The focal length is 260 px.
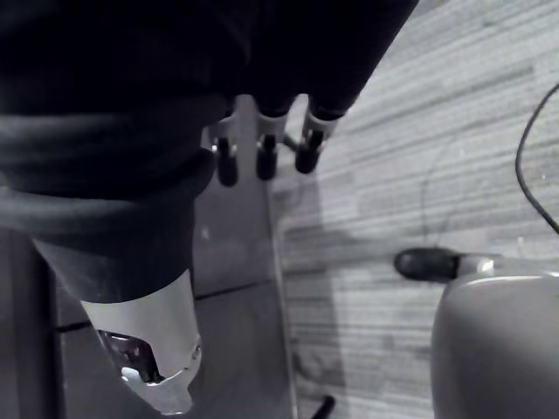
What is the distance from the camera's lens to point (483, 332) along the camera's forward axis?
0.185 m

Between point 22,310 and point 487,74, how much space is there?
2.402ft

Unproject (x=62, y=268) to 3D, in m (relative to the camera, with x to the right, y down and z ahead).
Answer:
(-0.046, 0.011, 0.057)

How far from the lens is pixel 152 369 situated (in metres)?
0.073

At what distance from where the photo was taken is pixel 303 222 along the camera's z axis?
0.645m

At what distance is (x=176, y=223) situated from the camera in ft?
0.201

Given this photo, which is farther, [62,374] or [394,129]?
[394,129]

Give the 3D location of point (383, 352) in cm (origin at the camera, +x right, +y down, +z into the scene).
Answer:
(22.7, 27.4, 54.2)

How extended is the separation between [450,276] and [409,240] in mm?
94

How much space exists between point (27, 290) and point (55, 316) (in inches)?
1.10

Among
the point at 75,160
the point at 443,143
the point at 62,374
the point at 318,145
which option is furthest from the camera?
the point at 443,143

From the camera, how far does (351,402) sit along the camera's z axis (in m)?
0.570

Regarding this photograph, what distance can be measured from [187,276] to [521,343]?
22.0cm

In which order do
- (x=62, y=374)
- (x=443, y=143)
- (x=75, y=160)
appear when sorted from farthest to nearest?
(x=443, y=143)
(x=62, y=374)
(x=75, y=160)

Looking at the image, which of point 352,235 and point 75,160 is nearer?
point 75,160

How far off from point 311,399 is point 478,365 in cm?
54.5

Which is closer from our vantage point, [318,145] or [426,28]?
[318,145]

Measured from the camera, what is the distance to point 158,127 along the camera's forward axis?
0.047 metres

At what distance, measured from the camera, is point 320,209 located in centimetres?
62.5

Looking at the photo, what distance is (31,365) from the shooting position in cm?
18.1

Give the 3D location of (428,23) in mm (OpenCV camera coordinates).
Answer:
(321, -405, 538)

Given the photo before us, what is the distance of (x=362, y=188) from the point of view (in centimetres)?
58.0

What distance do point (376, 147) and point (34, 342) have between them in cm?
60.4
